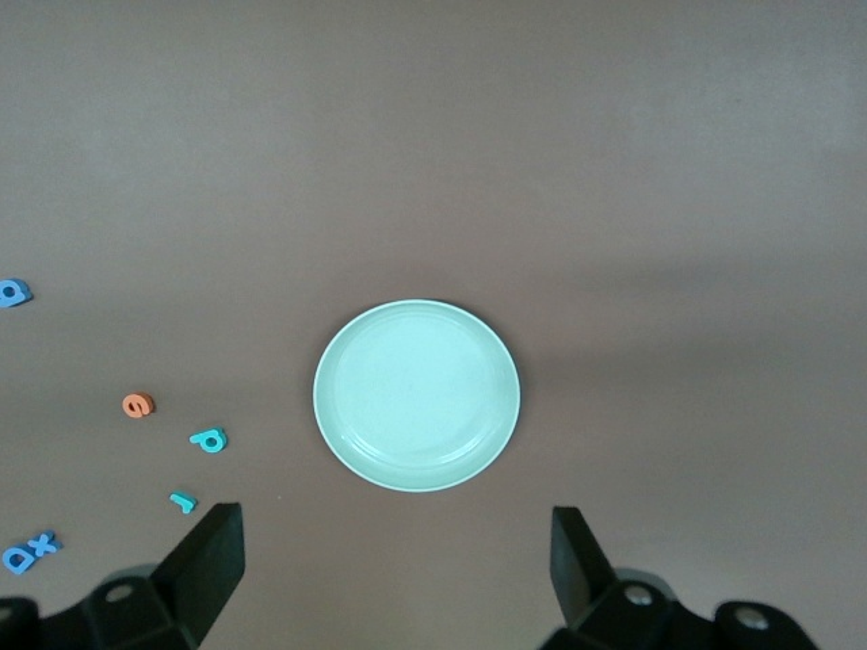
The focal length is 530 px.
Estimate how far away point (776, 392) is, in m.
0.529
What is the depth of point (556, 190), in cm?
47.8
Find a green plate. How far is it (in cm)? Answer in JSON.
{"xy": [416, 393], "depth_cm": 52.4}
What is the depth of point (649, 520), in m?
0.567
